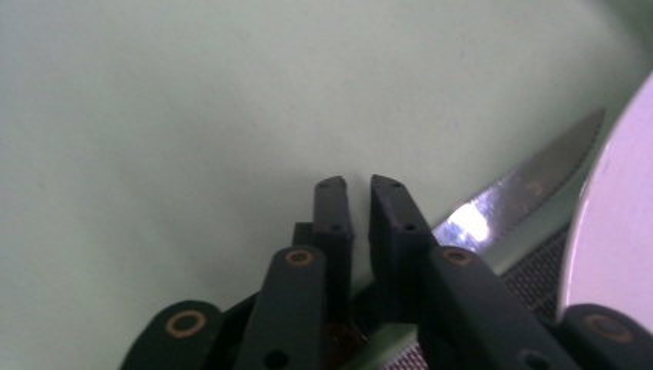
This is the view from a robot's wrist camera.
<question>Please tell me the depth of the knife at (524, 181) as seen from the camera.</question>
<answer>About 113 mm.</answer>
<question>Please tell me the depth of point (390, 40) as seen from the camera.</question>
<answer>About 121 mm.</answer>
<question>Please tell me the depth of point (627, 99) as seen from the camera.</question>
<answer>About 112 mm.</answer>
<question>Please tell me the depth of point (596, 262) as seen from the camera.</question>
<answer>About 82 mm.</answer>
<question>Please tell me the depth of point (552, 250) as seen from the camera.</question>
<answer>About 107 mm.</answer>
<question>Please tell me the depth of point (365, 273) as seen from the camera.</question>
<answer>About 96 mm.</answer>
